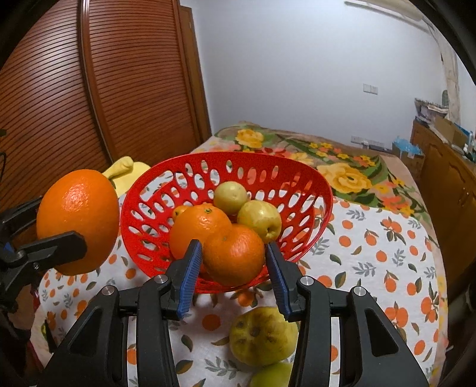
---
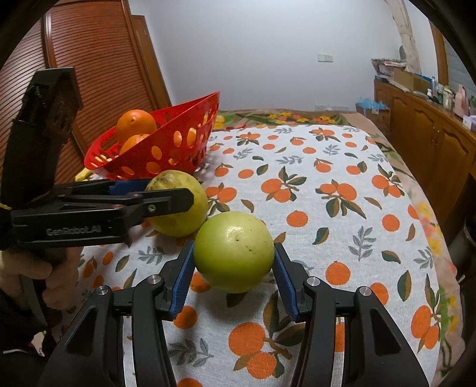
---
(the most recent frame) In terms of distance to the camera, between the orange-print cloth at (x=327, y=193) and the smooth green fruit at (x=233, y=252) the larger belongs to the orange-print cloth.
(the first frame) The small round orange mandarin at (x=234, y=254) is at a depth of 104 mm.
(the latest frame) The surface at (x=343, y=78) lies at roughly 1418 mm from the camera.
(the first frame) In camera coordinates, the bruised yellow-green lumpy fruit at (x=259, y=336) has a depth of 107 mm.
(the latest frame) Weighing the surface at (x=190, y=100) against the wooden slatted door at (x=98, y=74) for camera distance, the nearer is the wooden slatted door at (x=98, y=74).
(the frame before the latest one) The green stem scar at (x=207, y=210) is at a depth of 198 mm.
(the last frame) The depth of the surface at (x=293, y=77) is 1613 mm.
